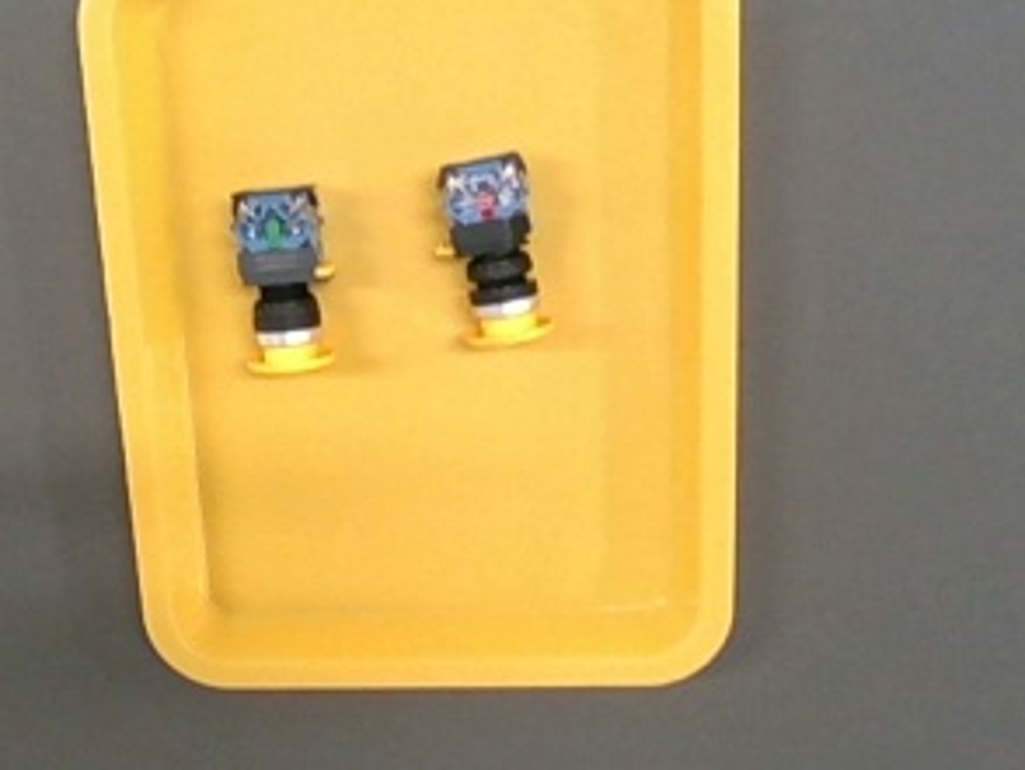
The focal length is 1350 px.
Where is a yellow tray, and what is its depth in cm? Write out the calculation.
Location: (423, 562)
Endpoints: (110, 309), (737, 291)
Span in pixels = sqrt((737 - 110)**2 + (309 - 291)**2) = 627 px
True span ~ 26.4 cm
Distance from the camera = focal length * true span / span in pixels = 1350 * 26.4 / 627 = 56.8 cm
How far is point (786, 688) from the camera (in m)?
0.623
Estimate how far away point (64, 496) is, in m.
0.639
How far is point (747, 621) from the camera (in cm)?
61.6
